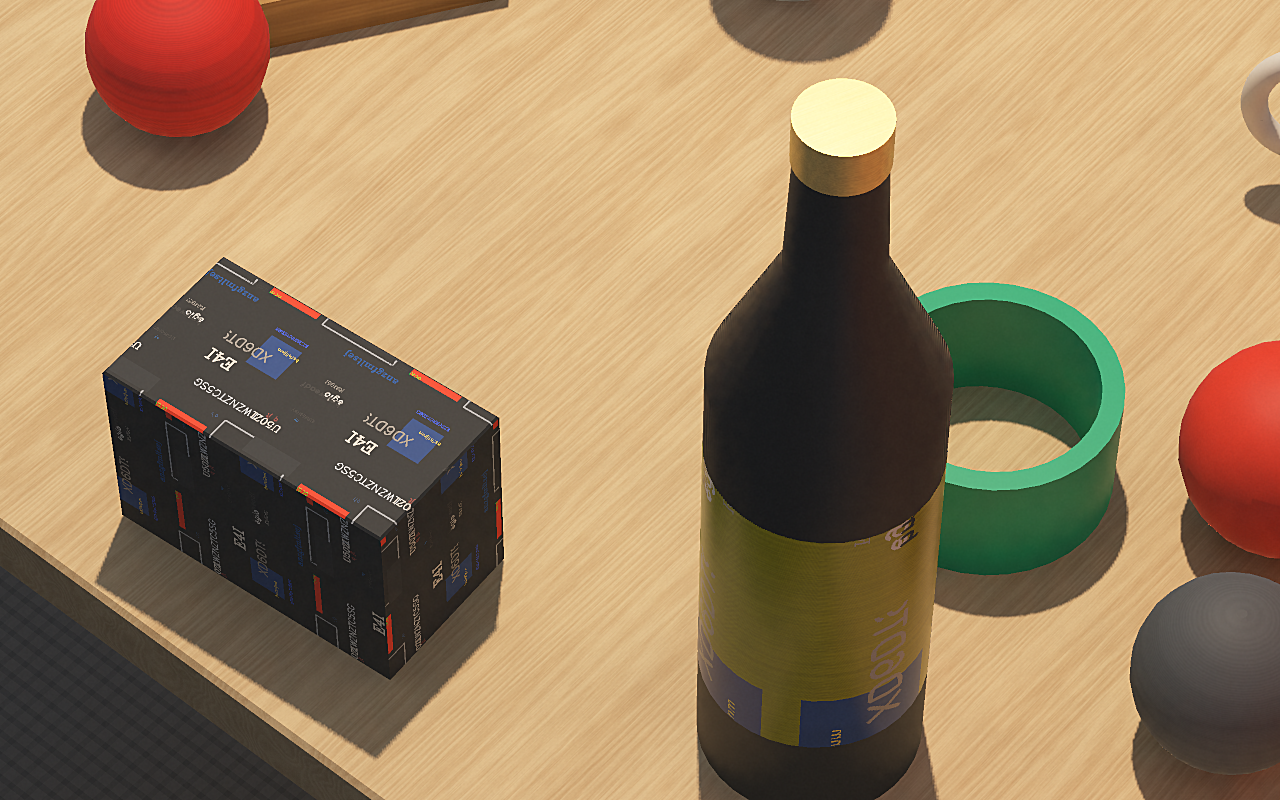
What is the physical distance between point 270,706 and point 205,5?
276mm

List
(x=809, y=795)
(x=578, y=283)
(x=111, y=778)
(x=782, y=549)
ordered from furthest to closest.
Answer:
(x=111, y=778)
(x=578, y=283)
(x=809, y=795)
(x=782, y=549)

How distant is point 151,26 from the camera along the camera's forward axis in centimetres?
163.6

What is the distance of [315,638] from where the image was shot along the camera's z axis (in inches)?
60.57

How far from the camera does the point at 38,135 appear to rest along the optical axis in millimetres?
1682

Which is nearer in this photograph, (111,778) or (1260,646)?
(1260,646)

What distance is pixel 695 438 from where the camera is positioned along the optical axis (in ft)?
5.227

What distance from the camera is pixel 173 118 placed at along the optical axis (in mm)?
1649

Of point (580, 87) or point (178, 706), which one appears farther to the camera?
point (178, 706)

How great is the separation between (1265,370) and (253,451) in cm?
34.2

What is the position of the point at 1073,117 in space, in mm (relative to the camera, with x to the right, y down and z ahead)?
(162, -106, 1690)

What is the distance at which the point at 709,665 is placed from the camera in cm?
146.5

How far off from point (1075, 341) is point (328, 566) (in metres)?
0.273

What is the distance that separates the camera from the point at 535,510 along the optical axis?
157.3 cm

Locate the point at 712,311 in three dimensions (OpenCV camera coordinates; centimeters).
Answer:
(2.6, -3.2, 163.0)

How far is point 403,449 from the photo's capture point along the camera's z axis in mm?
1488

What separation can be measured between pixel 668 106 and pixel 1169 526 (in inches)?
10.33

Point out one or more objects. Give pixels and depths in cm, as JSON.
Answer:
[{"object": "bottle", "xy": [822, 484], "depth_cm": 135.4}]
